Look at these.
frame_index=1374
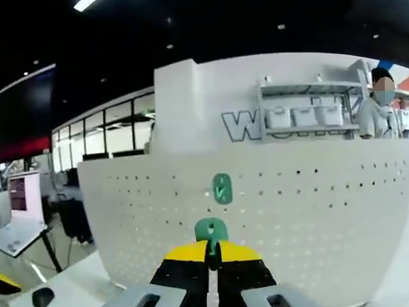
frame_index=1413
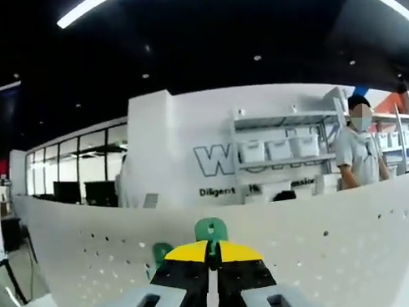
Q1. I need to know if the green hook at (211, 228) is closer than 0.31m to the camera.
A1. Yes

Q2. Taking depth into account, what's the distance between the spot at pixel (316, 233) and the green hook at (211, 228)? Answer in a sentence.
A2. The distance from the spot at pixel (316, 233) to the green hook at (211, 228) is 0.10m.

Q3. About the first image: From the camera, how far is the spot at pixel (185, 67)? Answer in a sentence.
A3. Along the camera's viewing axis, the spot at pixel (185, 67) is 2.63m out.

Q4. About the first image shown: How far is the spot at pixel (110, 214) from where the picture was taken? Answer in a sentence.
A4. From the look of it, the spot at pixel (110, 214) is 0.33m from the camera.

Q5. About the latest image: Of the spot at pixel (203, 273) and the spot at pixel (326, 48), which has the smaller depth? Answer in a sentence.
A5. Of the spot at pixel (203, 273) and the spot at pixel (326, 48), the camera is closer to the spot at pixel (203, 273).

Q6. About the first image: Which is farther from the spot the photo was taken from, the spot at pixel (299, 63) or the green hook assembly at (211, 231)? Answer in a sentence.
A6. Of the spot at pixel (299, 63) and the green hook assembly at (211, 231), the one farther from the camera is the spot at pixel (299, 63).

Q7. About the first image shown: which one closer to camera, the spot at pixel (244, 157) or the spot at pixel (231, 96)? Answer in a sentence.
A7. Of the two, the spot at pixel (244, 157) and the spot at pixel (231, 96), the one nearest the camera is the spot at pixel (244, 157).

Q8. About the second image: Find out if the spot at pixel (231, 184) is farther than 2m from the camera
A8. Yes

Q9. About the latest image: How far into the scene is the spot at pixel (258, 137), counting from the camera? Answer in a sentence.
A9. Relative to the camera, the spot at pixel (258, 137) sits at a depth of 2.54m.

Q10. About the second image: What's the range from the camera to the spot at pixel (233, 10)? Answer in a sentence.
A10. Seen from the camera, the spot at pixel (233, 10) lies at a depth of 1.29m.

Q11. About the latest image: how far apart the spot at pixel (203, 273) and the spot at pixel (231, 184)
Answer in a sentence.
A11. The Euclidean distance from the spot at pixel (203, 273) to the spot at pixel (231, 184) measures 2.55m.

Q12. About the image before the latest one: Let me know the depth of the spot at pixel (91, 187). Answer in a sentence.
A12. The camera's distance to the spot at pixel (91, 187) comes out to 0.35m.

